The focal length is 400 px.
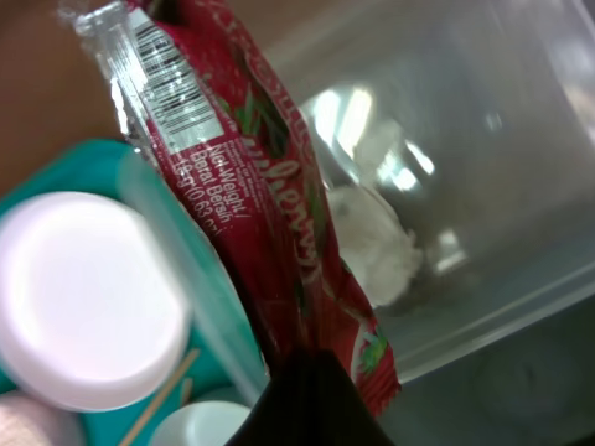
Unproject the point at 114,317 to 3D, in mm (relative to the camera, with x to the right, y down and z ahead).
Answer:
(-157, 81, 349)

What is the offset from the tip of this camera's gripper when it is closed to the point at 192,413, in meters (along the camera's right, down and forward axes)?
(-0.091, 0.126, 0.246)

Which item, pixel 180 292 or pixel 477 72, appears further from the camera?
pixel 180 292

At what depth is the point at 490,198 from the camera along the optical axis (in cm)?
28.9

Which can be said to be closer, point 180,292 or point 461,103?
point 461,103

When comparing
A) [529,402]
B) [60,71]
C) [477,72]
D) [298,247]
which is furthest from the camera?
[60,71]

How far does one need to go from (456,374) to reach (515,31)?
0.842 feet

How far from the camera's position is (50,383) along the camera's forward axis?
1.157ft

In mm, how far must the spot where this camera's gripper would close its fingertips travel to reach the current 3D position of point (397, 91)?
244

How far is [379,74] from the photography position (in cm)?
29.0

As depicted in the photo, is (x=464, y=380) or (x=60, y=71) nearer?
(x=464, y=380)

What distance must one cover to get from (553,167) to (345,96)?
0.517 feet

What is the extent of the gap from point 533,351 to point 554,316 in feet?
0.102

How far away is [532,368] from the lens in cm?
30.1

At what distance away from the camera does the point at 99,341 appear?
0.354 meters

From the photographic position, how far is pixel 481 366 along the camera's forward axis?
12.10 inches

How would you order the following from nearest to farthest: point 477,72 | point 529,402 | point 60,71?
point 477,72 → point 529,402 → point 60,71

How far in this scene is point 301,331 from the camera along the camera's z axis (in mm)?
89

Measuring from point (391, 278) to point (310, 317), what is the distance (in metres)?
0.194

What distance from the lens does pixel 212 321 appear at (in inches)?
13.31

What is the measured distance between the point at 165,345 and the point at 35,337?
0.401ft

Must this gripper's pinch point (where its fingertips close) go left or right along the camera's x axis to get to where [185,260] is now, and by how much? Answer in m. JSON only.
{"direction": "left", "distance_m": 0.094}

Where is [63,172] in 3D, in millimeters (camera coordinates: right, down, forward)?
(-196, -42, 342)

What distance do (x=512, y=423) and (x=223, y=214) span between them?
32.8 centimetres

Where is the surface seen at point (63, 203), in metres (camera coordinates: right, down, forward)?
(-0.192, -0.016, 0.336)

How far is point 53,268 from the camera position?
352 millimetres

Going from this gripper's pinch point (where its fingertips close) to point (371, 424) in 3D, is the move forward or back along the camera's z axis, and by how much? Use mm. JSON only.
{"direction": "back", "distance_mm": 35}
